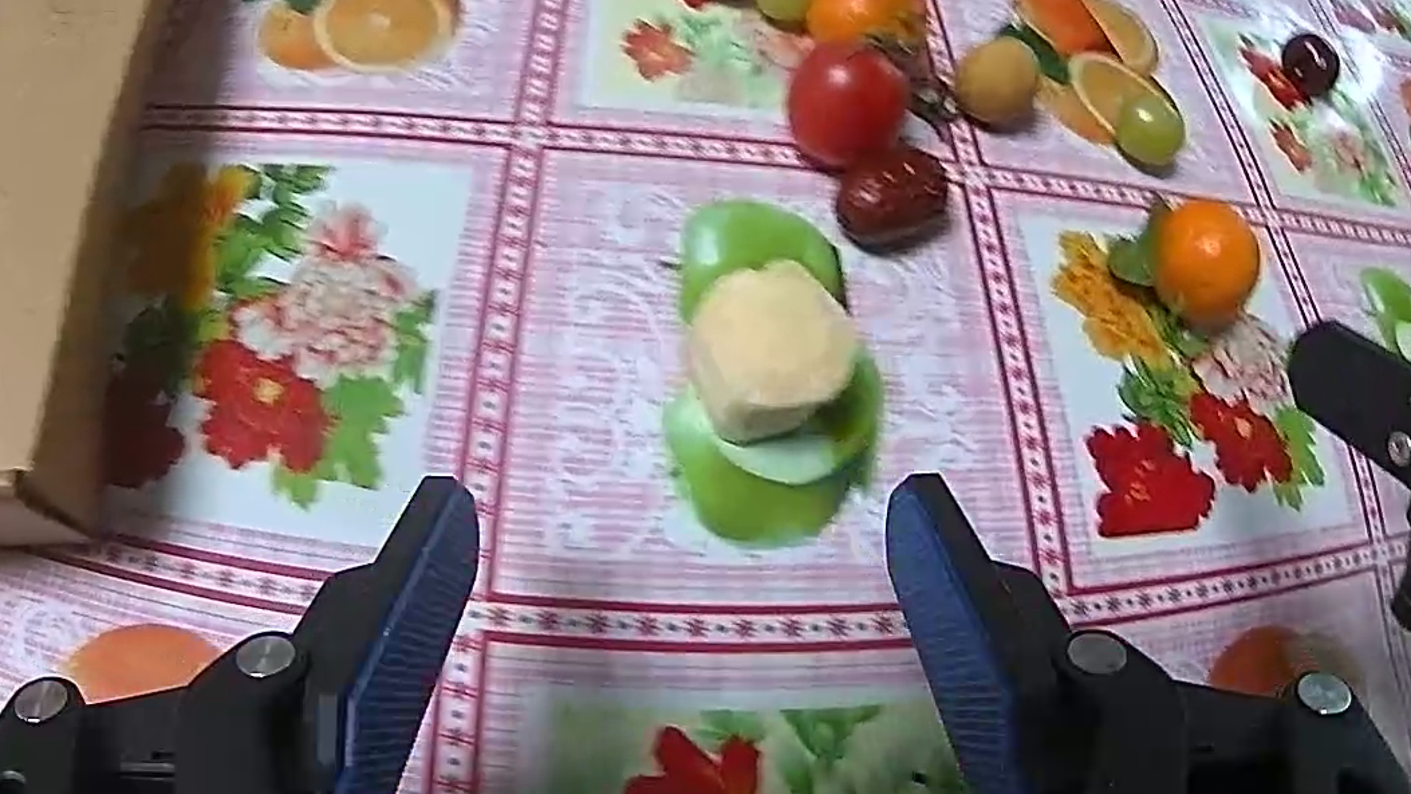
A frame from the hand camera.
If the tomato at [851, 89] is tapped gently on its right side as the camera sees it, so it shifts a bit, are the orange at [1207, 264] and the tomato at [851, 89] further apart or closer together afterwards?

Further apart

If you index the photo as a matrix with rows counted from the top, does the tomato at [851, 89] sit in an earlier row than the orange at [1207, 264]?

Yes

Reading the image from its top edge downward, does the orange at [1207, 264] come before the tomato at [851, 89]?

No

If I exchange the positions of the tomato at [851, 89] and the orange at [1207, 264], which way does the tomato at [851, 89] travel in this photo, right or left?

Right

